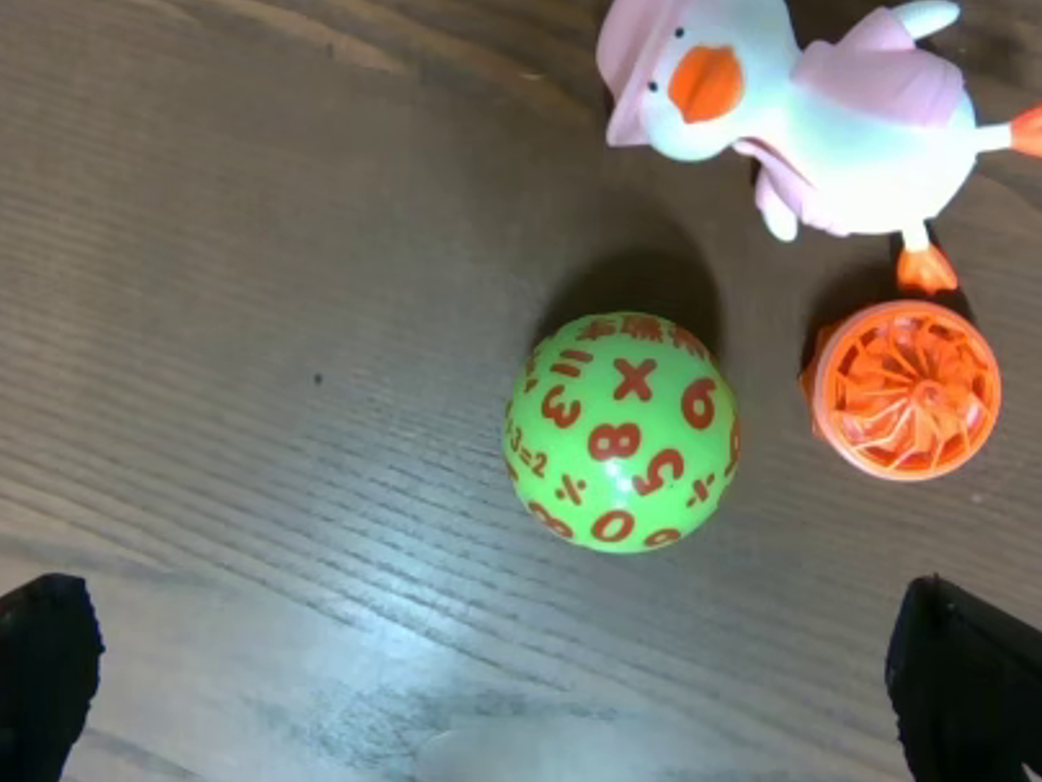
the green ball width (real) ... 2.4 in
the orange ribbed wheel breadth ... 2.1 in
the green ball or the orange ribbed wheel in front ... The green ball
